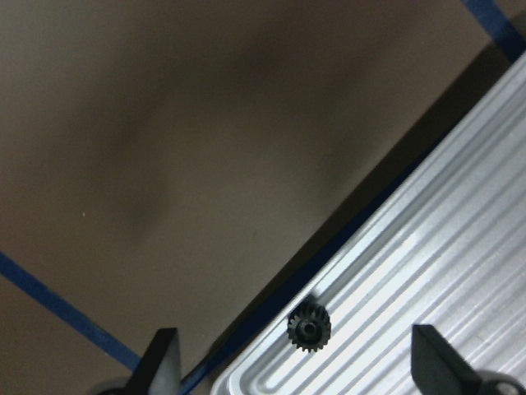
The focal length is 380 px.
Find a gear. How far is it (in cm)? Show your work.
Location: (309, 322)
Opposite edges: (302, 348), (317, 304)
Size in the image = √((317 − 302)² + (348 − 304)²) = 46 px
Actual size ≈ 2.3 cm
Distance from the camera = focal length × actual size / size in the image = 380 × 2.3 / 46 = 19.0 cm
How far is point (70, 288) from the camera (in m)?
0.196
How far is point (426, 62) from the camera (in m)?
0.171
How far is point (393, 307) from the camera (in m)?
0.199
